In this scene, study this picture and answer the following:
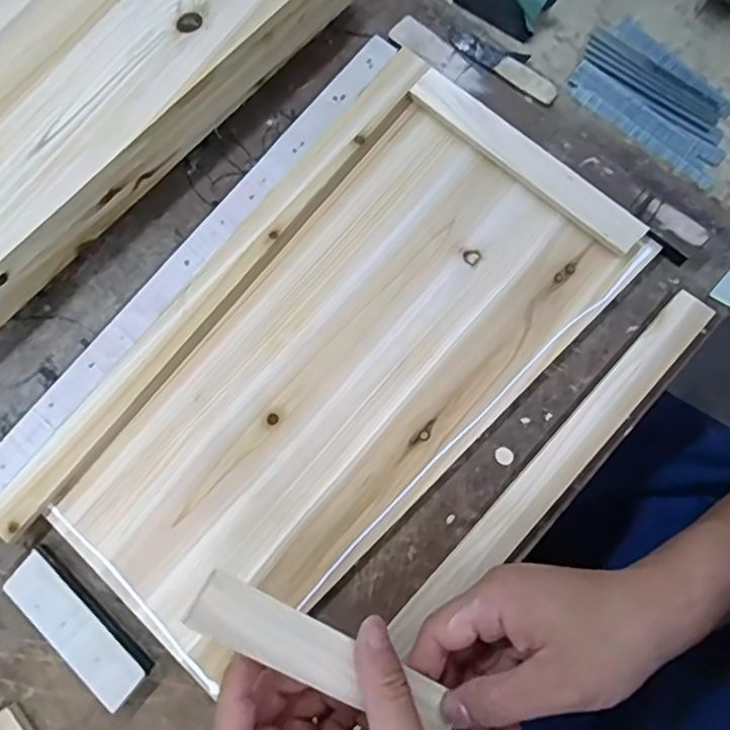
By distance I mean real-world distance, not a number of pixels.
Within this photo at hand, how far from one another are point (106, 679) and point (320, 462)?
190 mm

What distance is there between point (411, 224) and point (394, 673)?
295 mm

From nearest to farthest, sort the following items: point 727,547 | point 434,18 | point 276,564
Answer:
1. point 727,547
2. point 276,564
3. point 434,18

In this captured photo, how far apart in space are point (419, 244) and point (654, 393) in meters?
0.198

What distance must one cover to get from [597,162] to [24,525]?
0.473m

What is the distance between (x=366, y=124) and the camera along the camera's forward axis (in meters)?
0.448

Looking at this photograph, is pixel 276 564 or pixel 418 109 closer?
pixel 276 564

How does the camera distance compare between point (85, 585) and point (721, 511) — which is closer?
point (721, 511)

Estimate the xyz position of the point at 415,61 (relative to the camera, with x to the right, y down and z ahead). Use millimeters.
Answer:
(39, -235, 462)

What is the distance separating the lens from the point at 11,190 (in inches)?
16.62

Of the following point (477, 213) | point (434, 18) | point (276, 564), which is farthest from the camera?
point (434, 18)

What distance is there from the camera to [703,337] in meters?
0.420

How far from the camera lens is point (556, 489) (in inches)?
15.72

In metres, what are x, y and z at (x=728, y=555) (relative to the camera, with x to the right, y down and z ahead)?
(0.195, 0.102, 0.320)

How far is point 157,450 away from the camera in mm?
411

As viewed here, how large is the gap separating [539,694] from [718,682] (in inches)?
5.87

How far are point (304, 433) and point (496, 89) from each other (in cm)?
29.8

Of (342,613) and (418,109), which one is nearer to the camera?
(342,613)

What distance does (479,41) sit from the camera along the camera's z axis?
481 millimetres

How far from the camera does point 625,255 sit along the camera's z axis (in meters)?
0.421

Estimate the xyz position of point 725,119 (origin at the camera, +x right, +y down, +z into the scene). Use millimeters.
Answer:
(278, -189, 459)

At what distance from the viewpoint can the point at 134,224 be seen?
46.2 cm

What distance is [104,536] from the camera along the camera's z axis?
399 millimetres
